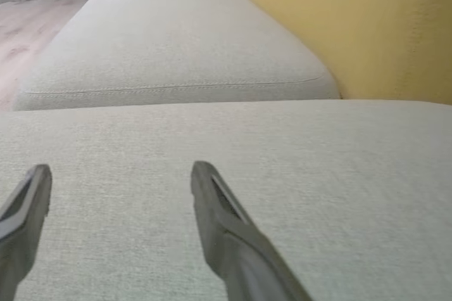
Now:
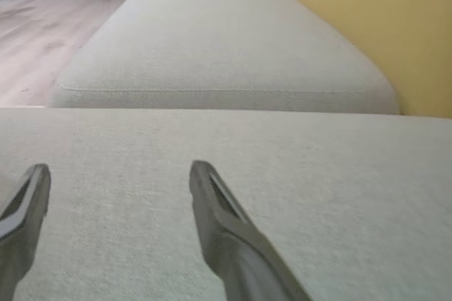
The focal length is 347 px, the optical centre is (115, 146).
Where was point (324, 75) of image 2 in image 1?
[269, 67]
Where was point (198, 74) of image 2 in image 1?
[153, 71]
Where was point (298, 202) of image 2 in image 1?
[237, 180]
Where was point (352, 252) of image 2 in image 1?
[281, 219]
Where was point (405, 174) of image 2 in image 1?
[331, 149]
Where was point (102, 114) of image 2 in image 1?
[61, 114]
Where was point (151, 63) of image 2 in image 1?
[108, 64]
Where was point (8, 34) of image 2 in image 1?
out of view
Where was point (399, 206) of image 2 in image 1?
[324, 177]
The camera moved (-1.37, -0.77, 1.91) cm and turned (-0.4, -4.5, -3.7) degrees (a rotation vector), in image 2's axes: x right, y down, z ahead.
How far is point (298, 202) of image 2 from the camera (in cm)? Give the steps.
In image 1: (237, 180)
Lens distortion: small
Without the rotation = (237, 180) rotated by (0.4, 4.5, 3.7) degrees = (266, 188)
Shift in x = 266 - 298 = -32 px
Pixels from centre = 266 - 115 = 151 px
Depth = (focal length * move right - pixels from centre * move ahead) / shift = (347 * (-1.37) - 151 * 1.91) / (-32) = (-475.39 - 288.41) / (-32) = -763.8 / (-32) = 23.9 cm
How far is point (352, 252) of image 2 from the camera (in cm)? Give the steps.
In image 1: (281, 219)
Lens distortion: small
Without the rotation = (281, 219) rotated by (0.4, 4.5, 3.7) degrees = (310, 231)
Shift in x = 310 - 352 = -42 px
Pixels from centre = 310 - 115 = 195 px
Depth = (focal length * move right - pixels from centre * move ahead) / shift = (347 * (-1.37) - 195 * 1.91) / (-42) = (-475.39 - 372.45) / (-42) = -847.84 / (-42) = 20.2 cm
